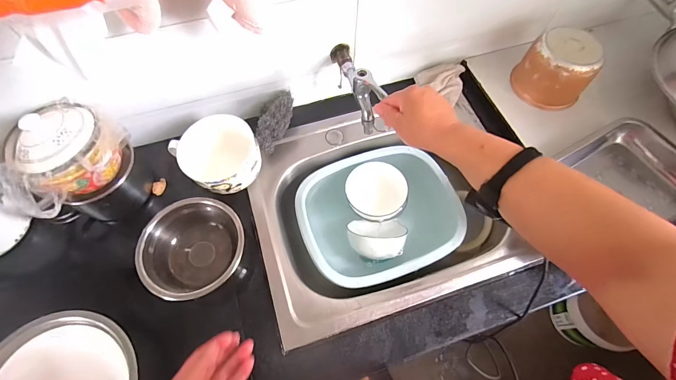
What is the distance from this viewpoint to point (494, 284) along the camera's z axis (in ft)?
1.757

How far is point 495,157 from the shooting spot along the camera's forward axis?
0.341 meters

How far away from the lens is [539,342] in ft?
4.603

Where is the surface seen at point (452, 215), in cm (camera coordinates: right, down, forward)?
(23.2, 5.2, 66.1)

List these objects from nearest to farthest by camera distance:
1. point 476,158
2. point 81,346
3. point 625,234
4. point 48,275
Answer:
point 625,234 < point 476,158 < point 81,346 < point 48,275

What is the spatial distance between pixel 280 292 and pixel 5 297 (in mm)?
455

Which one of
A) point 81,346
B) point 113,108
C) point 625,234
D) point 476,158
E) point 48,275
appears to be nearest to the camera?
point 625,234

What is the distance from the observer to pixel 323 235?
63.6 centimetres

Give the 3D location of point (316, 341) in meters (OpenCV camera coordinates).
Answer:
(-0.032, 0.225, 0.487)

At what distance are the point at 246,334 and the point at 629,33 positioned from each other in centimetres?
105.8

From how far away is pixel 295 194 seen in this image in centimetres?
62.6

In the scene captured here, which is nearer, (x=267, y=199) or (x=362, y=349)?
(x=362, y=349)

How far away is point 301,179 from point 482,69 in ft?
1.731

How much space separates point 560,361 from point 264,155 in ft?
4.821

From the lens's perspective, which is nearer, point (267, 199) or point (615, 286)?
point (615, 286)

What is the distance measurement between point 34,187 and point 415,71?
27.34 inches

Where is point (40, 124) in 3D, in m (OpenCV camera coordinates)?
(-0.396, -0.088, 0.435)

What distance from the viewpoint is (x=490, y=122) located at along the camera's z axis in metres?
0.665

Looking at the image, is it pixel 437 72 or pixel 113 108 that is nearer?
pixel 113 108

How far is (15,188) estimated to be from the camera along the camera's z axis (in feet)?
1.421

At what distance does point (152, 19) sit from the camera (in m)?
0.395

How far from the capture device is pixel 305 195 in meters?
0.624

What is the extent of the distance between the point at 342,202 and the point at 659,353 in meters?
0.458
